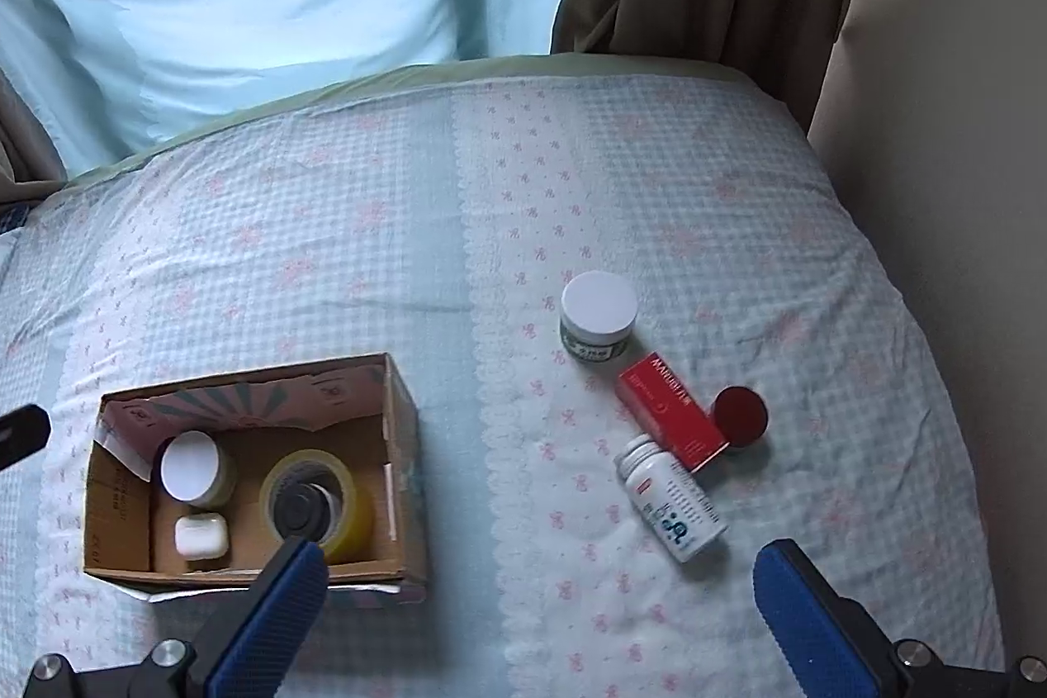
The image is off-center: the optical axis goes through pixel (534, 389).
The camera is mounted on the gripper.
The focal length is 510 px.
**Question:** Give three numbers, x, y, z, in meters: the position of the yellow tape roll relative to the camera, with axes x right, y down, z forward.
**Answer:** (-0.199, 0.057, 0.401)

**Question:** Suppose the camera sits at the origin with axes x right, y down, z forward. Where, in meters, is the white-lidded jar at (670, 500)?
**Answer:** (0.105, 0.078, 0.381)

